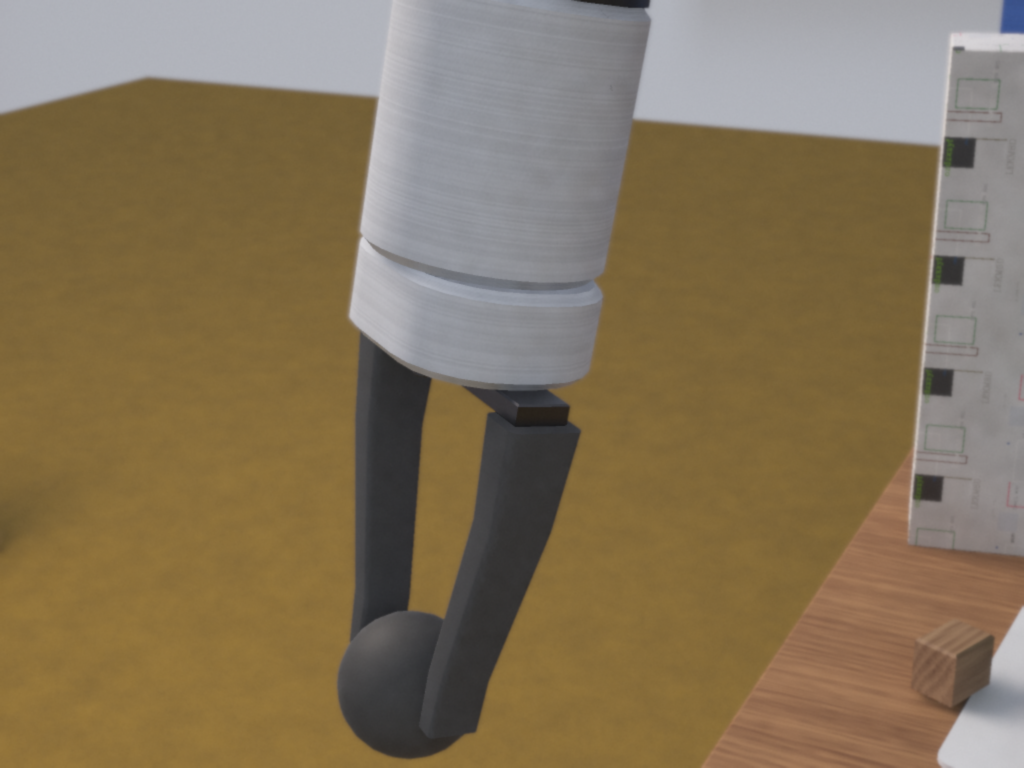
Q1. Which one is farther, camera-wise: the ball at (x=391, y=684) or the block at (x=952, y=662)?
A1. The block, it's more distant.

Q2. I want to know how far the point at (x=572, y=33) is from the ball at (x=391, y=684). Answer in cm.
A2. ~18.7 cm

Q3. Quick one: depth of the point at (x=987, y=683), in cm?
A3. I'd say 76.8 cm.

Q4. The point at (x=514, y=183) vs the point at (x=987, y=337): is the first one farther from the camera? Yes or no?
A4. No.

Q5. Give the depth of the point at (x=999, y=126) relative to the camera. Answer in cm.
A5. The depth is 82.4 cm.

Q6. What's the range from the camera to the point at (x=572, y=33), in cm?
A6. Somewhere near 37.6 cm.

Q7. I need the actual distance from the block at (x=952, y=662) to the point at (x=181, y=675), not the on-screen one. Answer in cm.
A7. The distance is about 156.7 cm.

